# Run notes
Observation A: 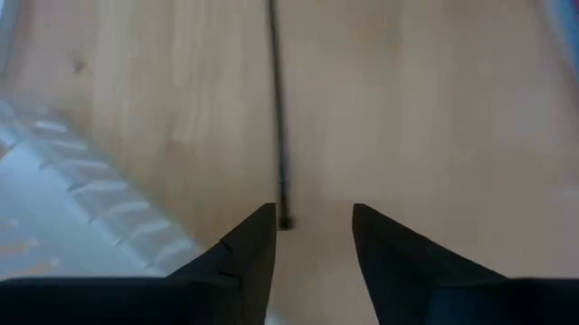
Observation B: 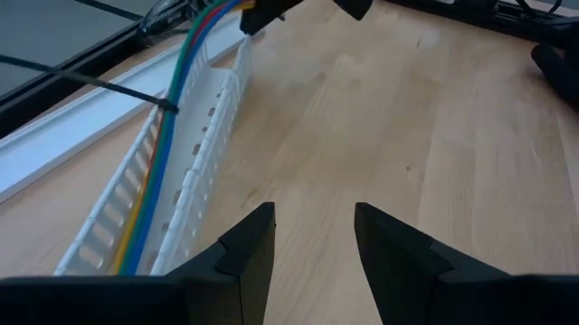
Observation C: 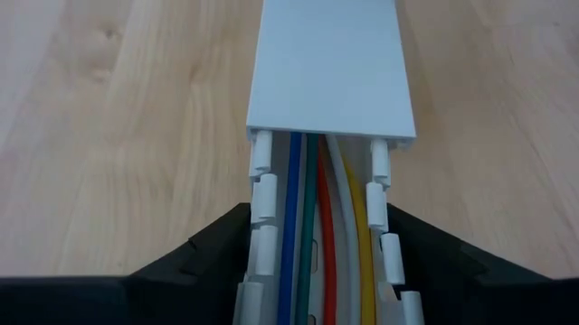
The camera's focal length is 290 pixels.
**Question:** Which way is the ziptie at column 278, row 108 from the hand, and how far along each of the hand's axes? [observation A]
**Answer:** 1.7 cm to the left, 3.1 cm up and 6.1 cm forward.

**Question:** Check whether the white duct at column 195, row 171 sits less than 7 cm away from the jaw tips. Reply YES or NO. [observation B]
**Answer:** NO

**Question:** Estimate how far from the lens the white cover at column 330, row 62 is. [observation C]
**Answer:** That's 9.4 cm.

